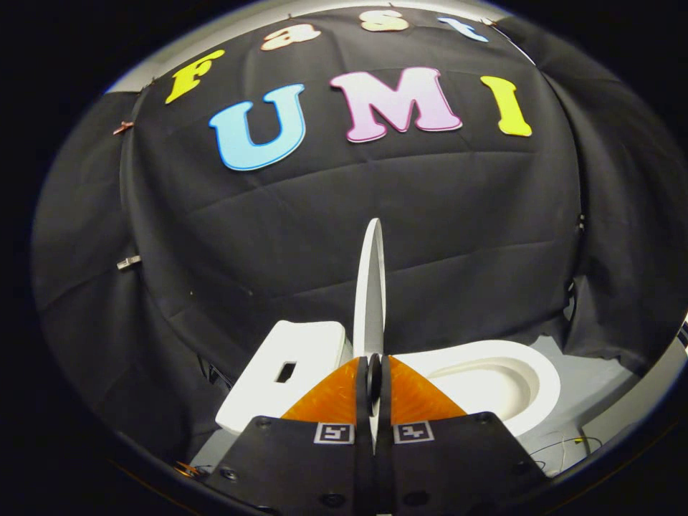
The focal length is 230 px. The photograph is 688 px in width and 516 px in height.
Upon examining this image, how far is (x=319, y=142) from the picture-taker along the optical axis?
0.63 m

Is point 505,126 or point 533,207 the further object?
point 533,207

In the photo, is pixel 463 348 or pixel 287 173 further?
pixel 287 173

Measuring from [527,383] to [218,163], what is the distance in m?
1.18

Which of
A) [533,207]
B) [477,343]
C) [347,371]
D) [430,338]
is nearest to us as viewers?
[347,371]

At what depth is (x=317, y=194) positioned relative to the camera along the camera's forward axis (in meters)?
0.68

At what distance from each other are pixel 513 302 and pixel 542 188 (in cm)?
54.9

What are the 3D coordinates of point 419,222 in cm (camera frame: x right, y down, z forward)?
(23.1, -12.8, 69.2)

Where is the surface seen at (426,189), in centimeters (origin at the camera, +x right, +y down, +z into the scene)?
(24.6, -24.3, 65.8)

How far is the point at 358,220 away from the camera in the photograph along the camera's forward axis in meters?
0.70

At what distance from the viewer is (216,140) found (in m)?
0.62

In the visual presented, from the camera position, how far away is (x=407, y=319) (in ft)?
2.63

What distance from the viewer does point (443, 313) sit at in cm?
79.1

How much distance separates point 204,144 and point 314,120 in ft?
1.31

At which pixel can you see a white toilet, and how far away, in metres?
(505, 380), 0.451 metres

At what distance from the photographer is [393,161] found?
0.64 m

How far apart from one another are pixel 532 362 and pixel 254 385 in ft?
2.08

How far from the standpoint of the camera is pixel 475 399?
44.2cm
